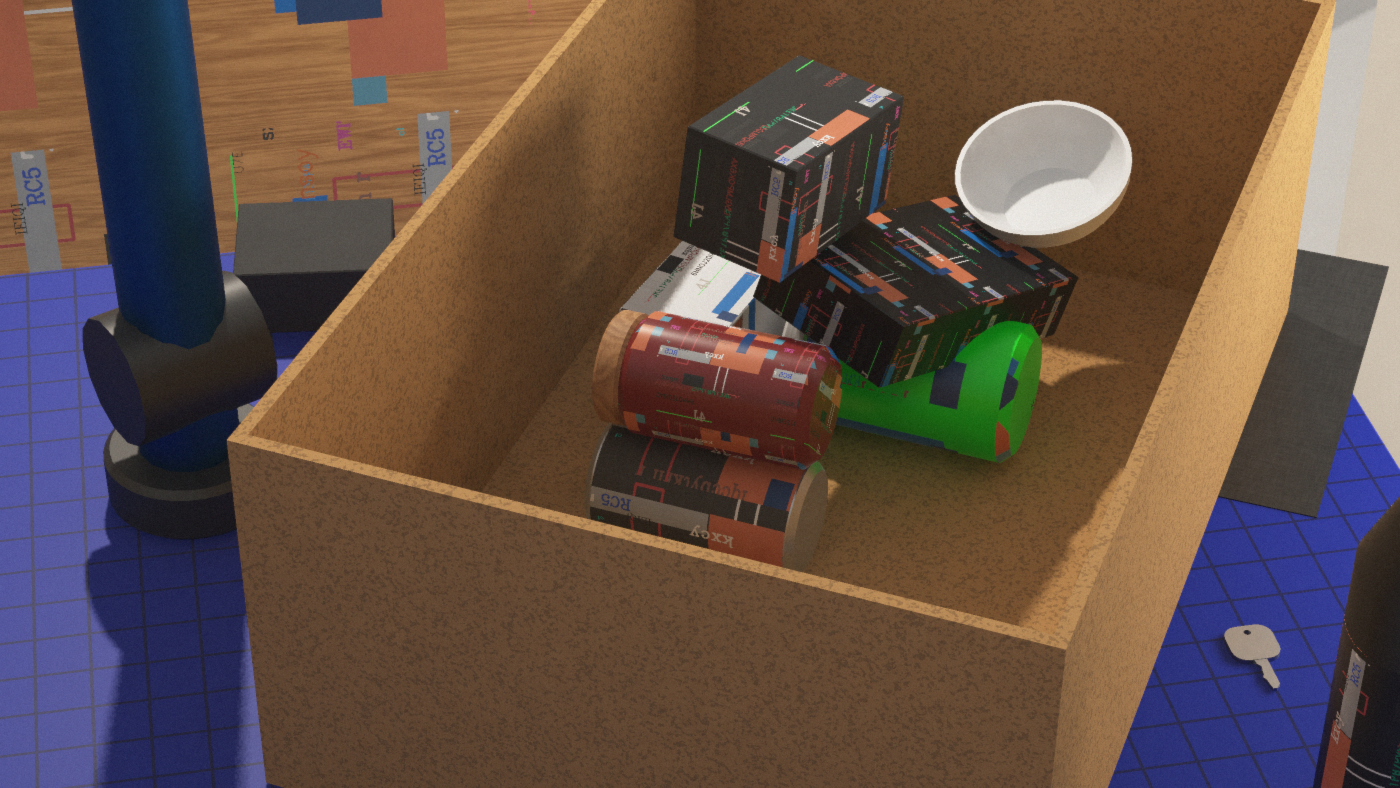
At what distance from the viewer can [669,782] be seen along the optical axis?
1.375 m

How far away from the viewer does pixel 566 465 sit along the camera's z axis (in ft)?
5.536

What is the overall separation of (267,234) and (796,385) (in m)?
0.426

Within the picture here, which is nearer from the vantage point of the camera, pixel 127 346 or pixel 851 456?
pixel 127 346

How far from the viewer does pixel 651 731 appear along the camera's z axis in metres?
1.360

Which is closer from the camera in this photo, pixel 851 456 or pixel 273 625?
pixel 273 625

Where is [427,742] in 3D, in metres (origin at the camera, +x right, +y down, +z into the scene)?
(-0.133, 0.169, 1.421)

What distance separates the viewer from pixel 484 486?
1.670 metres

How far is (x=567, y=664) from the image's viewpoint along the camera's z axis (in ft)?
4.443

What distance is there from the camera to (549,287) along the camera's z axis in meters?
1.700

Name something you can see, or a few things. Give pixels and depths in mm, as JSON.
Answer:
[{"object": "jar", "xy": [718, 387], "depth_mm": 1547}, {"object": "bowl", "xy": [1044, 173], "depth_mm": 1755}]

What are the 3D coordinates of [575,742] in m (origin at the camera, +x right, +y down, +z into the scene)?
(-0.059, 0.165, 1.383)

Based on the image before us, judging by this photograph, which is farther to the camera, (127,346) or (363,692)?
(127,346)

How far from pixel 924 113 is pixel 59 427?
1.846 feet

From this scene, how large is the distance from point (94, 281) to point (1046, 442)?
0.607m

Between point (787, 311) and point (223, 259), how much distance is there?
0.421 m

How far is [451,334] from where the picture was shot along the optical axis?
156.9 cm

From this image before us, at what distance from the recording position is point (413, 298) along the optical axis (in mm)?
1508
